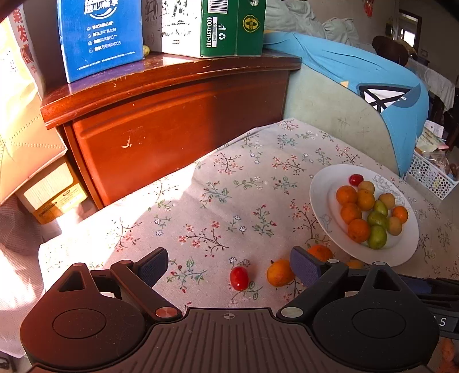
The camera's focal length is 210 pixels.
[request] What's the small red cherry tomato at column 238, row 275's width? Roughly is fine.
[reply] 2 cm
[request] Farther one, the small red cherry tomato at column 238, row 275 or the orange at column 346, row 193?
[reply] the orange
